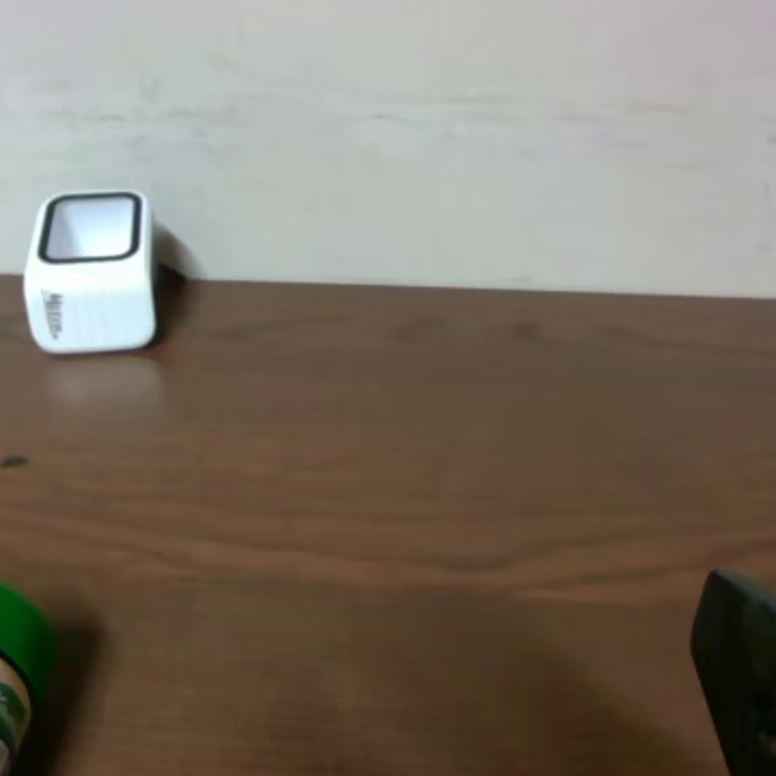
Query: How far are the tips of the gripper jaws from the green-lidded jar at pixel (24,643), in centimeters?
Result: 18.5 cm away.
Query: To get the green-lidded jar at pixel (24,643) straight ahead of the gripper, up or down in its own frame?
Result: Go down.
